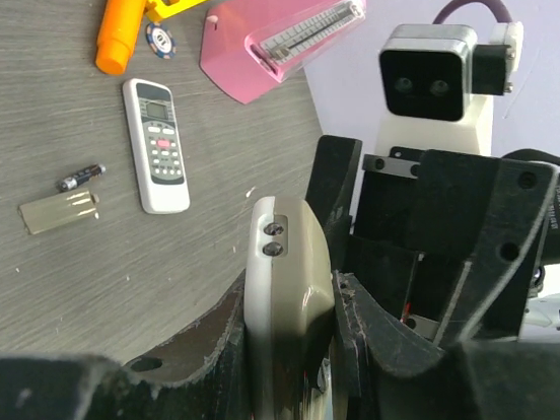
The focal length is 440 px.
what depth is the small silvery plate at (60, 212) at
[cm] approximately 36.1 cm
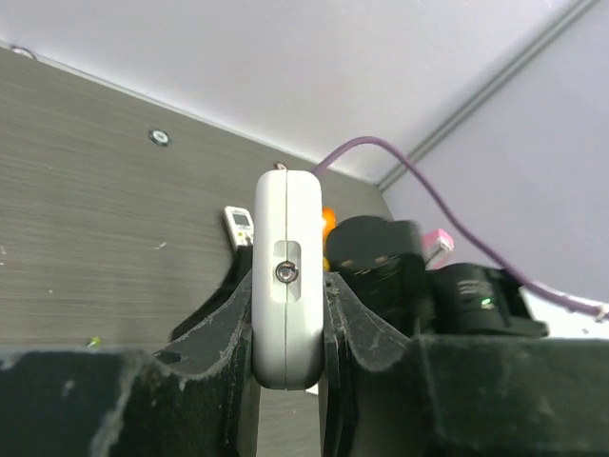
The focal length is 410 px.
what depth is the remote at (288, 276) at
[cm] approximately 9.6 cm
